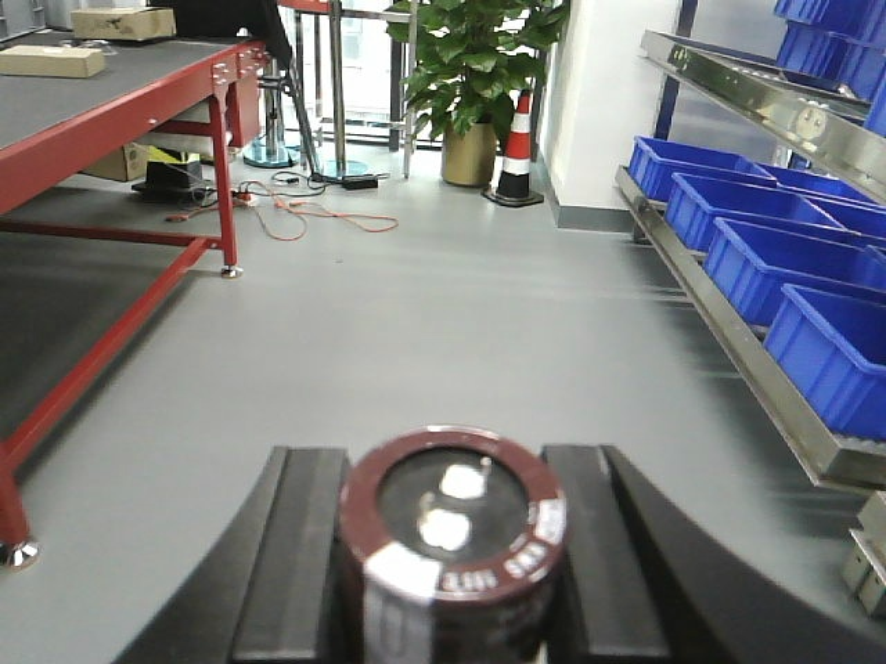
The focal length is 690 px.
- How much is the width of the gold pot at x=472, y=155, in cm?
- 24.6 centimeters
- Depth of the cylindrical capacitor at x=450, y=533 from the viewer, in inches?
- 3.5 inches
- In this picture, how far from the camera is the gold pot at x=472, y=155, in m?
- 3.355 meters
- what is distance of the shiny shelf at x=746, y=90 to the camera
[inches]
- 70.4 inches
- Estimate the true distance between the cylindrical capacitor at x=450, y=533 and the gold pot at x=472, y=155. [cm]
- 336.0 centimeters
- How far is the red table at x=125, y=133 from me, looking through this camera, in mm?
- 1652 millimeters
